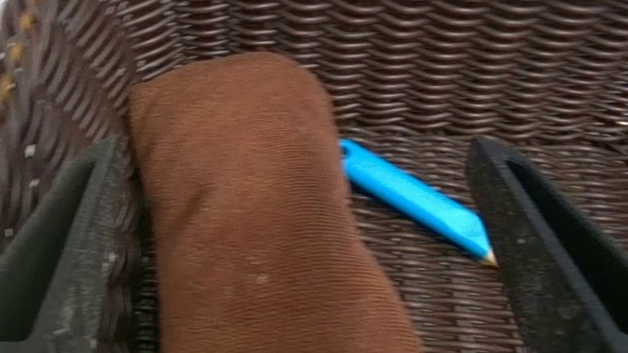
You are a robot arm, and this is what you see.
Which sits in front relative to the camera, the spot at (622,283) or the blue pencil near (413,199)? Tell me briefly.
Should be the spot at (622,283).

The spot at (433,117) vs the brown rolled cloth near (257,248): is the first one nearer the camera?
no

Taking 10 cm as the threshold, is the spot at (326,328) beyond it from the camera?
yes

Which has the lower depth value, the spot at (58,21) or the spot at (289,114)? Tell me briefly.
The spot at (58,21) is nearer the lens.

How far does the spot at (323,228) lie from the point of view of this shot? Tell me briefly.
It's 19.1 cm away.

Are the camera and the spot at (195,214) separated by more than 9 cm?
yes

